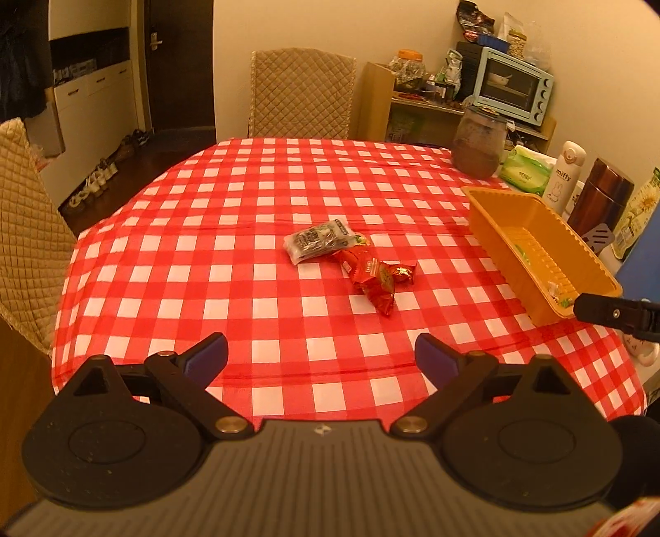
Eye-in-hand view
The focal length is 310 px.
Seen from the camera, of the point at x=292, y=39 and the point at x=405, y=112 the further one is the point at x=405, y=112.
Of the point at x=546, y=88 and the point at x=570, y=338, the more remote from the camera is the point at x=546, y=88.
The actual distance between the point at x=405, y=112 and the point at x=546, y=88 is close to 77 centimetres.
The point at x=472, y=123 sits 60 centimetres from the camera.
